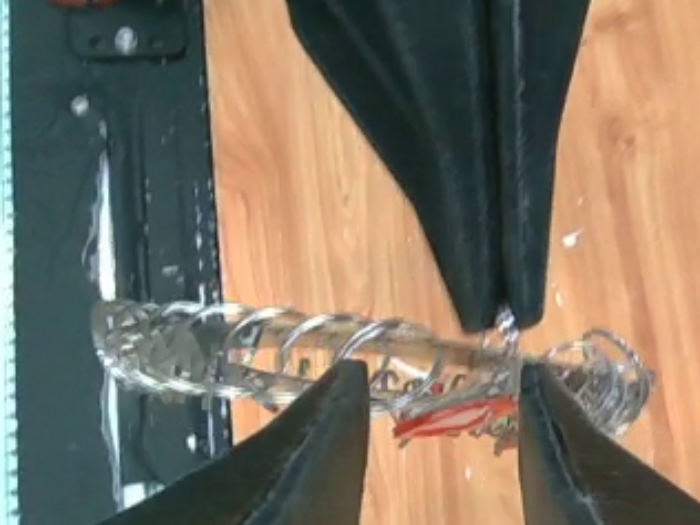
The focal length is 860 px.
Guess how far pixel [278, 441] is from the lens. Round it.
about 11 cm
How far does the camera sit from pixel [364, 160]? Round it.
about 57 cm
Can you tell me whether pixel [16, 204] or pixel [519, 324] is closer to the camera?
pixel [519, 324]
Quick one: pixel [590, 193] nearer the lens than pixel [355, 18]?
no
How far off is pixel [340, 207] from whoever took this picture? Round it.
about 56 cm
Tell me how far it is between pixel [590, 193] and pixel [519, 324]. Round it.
about 43 cm
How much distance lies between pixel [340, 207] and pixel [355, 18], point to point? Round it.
about 40 cm
